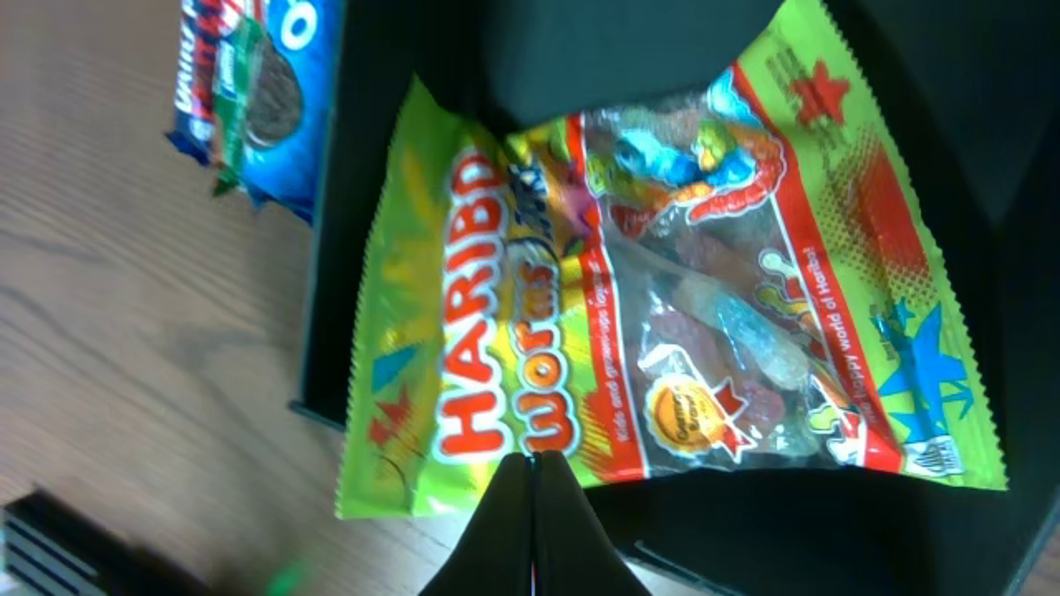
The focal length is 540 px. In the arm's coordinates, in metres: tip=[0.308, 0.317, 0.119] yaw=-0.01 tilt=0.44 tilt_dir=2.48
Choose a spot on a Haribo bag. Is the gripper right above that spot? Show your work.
Haribo bag: at (656, 305)
Spot straight below the gripper: (610, 377)
Error right in the picture: about 0.012 m
Error up in the picture: about 0.021 m
Picture right, in the arm's axes = (cos(yaw), sin(yaw)) = (cos(-0.01), sin(-0.01)) = (1.000, -0.010)
Picture up, in the arm's axes = (-sin(yaw), cos(yaw)) = (0.010, 1.000)
Move = error right * picture right + error up * picture up = 0.012 * (1.000, -0.010) + 0.021 * (0.010, 1.000) = (0.012, 0.021) m
Goal = tip + move = (0.308, 0.317) + (0.012, 0.021) = (0.320, 0.338) m
Distance to move = sqrt(0.012^2 + 0.021^2) = 0.024 m
Lined up (within 0.02 m)? 0.024 >= 0.02, so no
